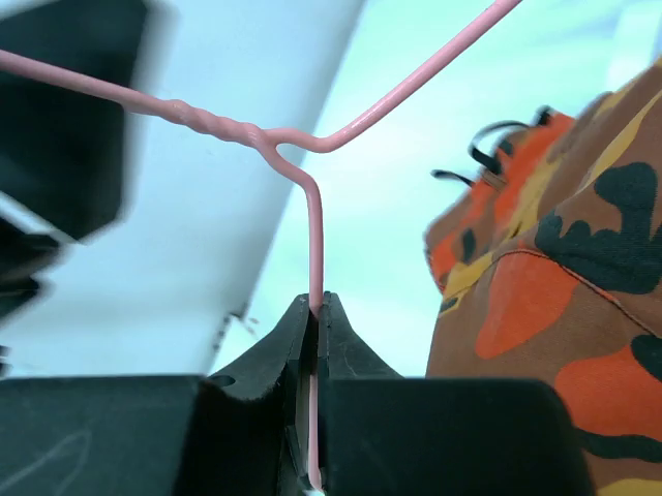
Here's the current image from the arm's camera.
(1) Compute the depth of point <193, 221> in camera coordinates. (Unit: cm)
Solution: 76.3
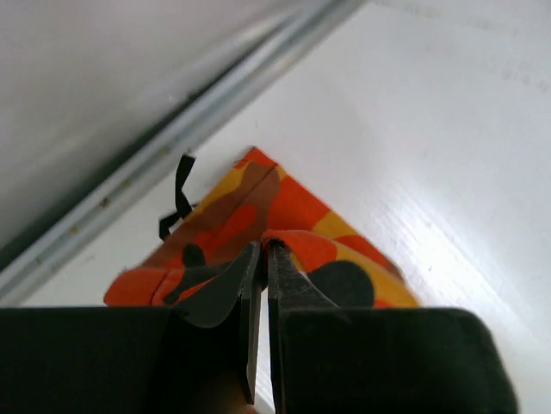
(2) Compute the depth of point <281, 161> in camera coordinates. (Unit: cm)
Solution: 27.7
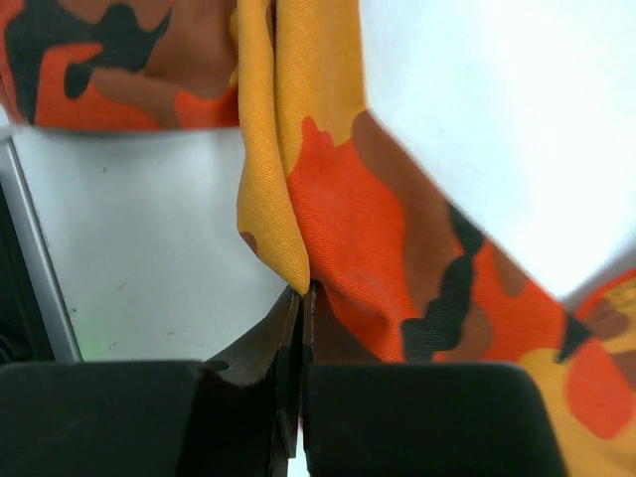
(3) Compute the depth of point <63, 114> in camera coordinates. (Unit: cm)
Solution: 16.4
